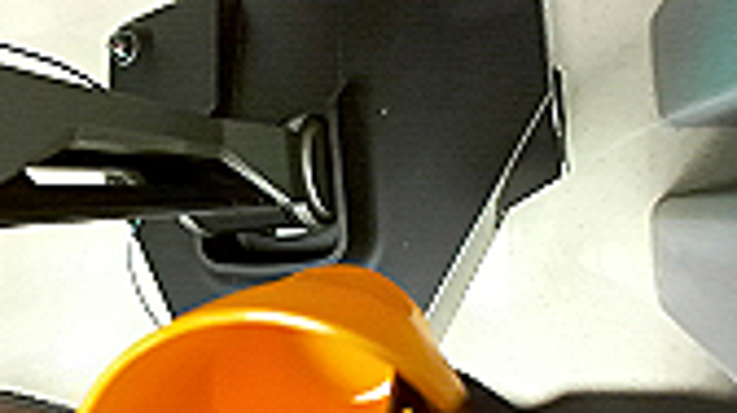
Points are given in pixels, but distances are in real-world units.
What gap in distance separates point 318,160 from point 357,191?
0.067 m

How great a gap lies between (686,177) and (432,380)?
711mm

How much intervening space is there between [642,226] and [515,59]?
1.337 ft

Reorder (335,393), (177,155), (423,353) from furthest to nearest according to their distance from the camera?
(177,155) > (335,393) > (423,353)

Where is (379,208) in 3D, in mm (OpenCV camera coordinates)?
(13, 3, 447)

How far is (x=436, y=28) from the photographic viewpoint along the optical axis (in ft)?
1.464

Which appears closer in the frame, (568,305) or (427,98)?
(427,98)

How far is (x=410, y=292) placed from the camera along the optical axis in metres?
0.426

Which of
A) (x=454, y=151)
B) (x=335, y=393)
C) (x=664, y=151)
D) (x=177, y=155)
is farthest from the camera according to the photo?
(x=664, y=151)

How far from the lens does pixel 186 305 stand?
54.7cm

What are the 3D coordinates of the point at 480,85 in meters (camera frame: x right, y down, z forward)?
(0.121, -0.130, 0.425)

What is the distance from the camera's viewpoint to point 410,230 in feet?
1.422

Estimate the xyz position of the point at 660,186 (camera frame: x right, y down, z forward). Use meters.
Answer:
(0.462, -0.031, 0.625)

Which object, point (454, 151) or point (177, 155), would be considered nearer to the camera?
point (177, 155)

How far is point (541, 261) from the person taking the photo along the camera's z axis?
688 mm

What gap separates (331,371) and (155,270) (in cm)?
50.0

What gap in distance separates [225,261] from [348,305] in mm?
433

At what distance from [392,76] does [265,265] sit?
0.266 metres

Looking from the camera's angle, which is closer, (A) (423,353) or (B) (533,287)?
(A) (423,353)

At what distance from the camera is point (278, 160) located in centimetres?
37.7

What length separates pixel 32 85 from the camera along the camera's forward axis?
0.197 metres

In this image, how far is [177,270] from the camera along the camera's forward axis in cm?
55.9

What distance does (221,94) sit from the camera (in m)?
0.564
